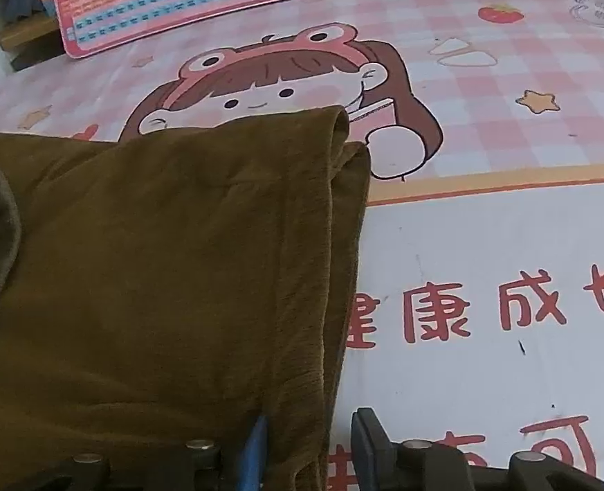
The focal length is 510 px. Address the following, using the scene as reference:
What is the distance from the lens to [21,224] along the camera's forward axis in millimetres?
248

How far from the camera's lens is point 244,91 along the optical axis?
1.115 ft

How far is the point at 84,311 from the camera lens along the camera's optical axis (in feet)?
0.66

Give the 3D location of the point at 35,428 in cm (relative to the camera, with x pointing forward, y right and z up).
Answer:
(17.1, -10.3, -6.8)

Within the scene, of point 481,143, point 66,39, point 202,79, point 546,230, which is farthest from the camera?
point 66,39

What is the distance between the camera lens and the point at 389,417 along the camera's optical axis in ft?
0.54

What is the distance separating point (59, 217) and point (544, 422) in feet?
0.78

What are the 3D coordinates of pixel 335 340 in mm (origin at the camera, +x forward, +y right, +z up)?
(181, 12, -33)

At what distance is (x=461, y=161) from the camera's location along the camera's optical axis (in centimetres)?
24.6

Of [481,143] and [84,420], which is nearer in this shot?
[84,420]

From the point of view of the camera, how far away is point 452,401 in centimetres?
16.4

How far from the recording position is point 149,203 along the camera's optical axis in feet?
0.77

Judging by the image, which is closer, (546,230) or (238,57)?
(546,230)

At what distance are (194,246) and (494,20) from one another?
29.7 centimetres

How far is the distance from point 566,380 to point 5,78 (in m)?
0.65

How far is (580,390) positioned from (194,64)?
360mm

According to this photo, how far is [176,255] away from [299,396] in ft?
0.29

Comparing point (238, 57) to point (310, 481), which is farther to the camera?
point (238, 57)

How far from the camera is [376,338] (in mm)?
187

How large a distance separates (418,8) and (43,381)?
378 millimetres

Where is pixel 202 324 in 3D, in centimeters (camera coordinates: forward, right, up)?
(18.5, -3.6, -2.8)

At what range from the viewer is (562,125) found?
25.2cm

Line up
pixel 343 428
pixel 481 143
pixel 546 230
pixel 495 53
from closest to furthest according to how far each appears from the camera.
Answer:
pixel 343 428, pixel 546 230, pixel 481 143, pixel 495 53
